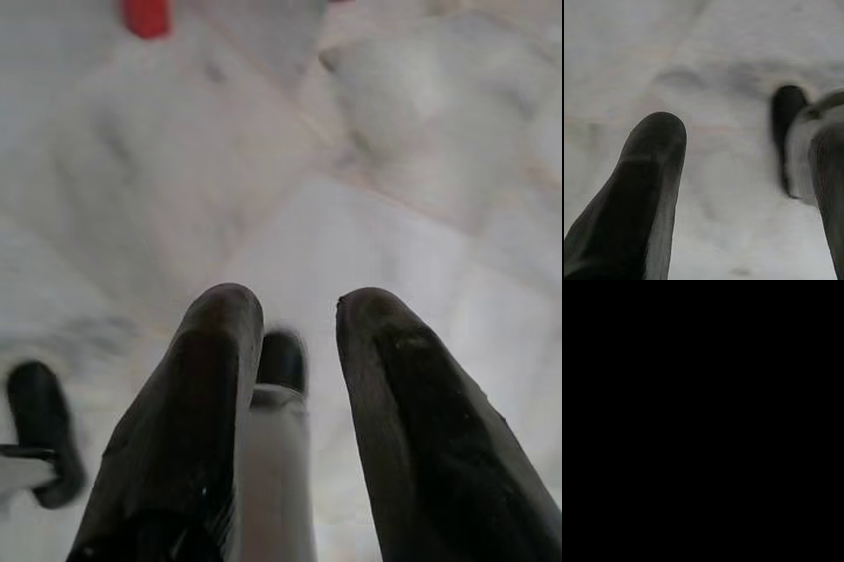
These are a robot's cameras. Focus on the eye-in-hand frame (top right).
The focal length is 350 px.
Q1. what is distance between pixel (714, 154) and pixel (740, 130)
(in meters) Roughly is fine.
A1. 0.06

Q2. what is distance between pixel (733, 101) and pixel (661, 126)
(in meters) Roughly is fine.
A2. 0.53

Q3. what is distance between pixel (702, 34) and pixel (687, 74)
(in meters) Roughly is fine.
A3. 0.07

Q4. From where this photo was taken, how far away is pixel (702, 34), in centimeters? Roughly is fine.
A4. 60

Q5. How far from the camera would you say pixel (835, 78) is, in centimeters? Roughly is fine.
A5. 59

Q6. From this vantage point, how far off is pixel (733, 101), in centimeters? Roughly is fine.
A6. 61

